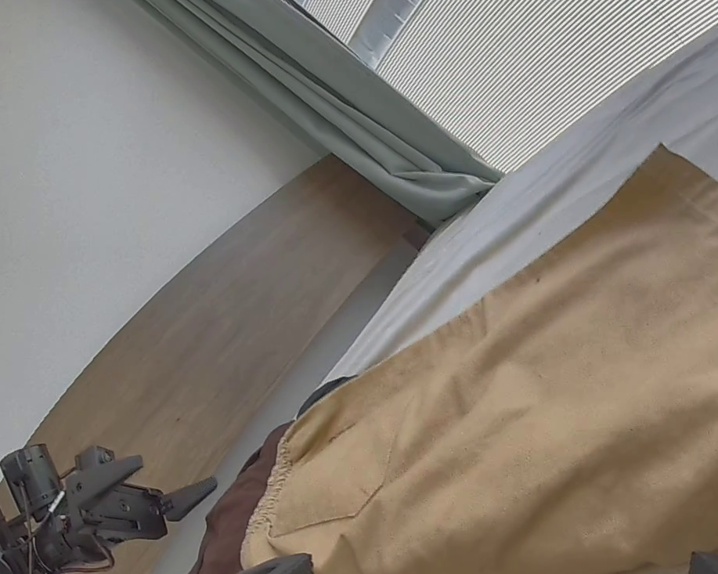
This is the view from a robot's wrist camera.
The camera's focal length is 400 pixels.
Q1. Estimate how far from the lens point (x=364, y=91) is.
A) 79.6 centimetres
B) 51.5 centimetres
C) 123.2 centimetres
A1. C

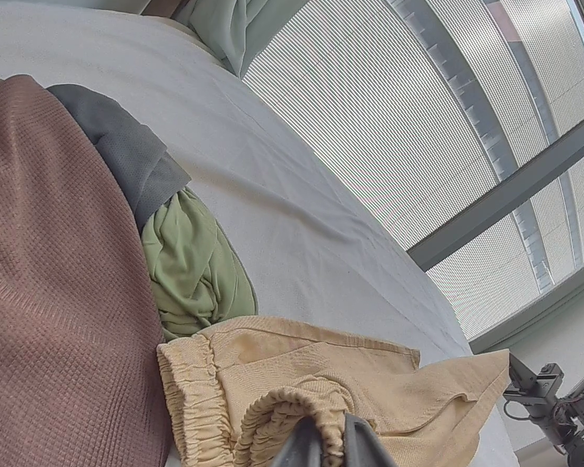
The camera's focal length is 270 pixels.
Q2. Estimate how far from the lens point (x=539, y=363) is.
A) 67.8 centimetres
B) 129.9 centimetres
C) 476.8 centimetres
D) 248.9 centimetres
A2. B

